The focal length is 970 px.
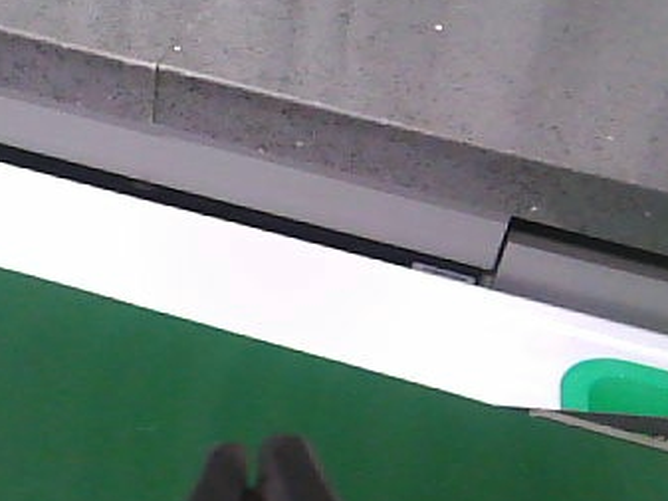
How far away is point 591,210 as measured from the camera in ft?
1.83

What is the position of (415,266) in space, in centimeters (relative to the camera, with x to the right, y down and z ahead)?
(5.0, 1.0, 61.2)

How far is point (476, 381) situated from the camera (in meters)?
0.53

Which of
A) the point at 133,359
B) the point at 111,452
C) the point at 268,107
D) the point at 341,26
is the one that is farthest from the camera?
the point at 341,26

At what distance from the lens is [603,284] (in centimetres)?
59.6

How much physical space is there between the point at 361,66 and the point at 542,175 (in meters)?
0.14

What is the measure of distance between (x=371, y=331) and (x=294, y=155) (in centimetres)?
11.3

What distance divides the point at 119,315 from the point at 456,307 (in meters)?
0.23

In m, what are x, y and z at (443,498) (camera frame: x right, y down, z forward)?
(0.039, 0.090, 0.362)

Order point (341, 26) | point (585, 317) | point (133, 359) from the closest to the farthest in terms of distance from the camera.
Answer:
point (133, 359) < point (585, 317) < point (341, 26)

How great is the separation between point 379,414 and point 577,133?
10.51 inches

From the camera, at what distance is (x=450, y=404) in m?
0.40

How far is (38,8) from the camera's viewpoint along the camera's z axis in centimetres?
59.2

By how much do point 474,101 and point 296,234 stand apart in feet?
0.44

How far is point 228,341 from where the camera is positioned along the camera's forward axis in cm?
40.9

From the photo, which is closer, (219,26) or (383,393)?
(383,393)

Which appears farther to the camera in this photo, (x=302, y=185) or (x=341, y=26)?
(x=341, y=26)

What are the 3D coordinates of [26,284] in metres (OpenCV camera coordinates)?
(-0.134, 0.015, 0.416)

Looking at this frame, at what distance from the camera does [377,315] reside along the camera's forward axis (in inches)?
21.97

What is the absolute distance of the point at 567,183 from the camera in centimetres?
55.1

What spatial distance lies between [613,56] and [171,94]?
0.33 metres

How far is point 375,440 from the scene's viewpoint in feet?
1.24
